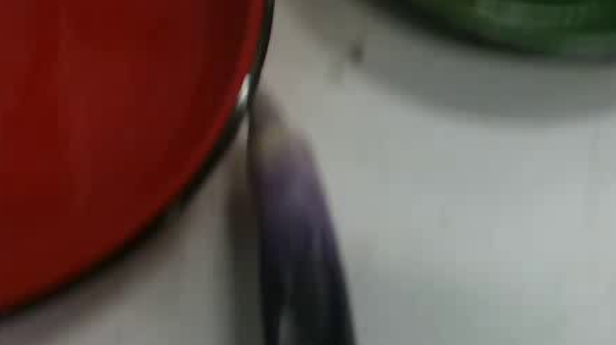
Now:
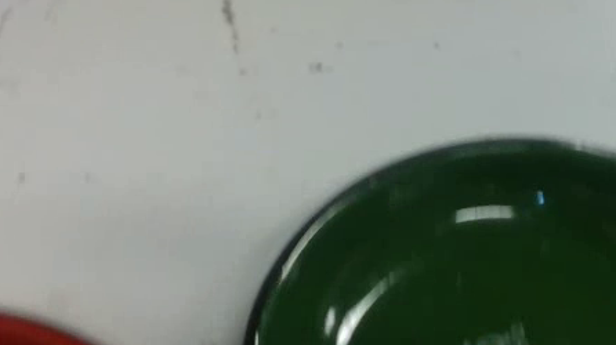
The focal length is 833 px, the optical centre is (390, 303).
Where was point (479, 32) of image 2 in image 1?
out of view
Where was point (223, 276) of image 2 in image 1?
out of view
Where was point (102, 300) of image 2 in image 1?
out of view
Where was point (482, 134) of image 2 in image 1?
out of view
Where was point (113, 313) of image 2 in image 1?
out of view
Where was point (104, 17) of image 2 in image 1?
out of view
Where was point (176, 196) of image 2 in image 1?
out of view
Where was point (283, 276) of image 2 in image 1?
out of view
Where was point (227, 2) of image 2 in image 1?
out of view
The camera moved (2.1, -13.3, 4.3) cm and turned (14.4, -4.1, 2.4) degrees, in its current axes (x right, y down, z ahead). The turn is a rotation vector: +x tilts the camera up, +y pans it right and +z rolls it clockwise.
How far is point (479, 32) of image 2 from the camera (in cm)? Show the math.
In image 1: out of view, so can't triangulate
Estimated depth ≈ 41.7 cm
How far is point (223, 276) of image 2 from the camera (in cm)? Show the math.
In image 1: out of view, so can't triangulate
Estimated depth ≈ 35.4 cm
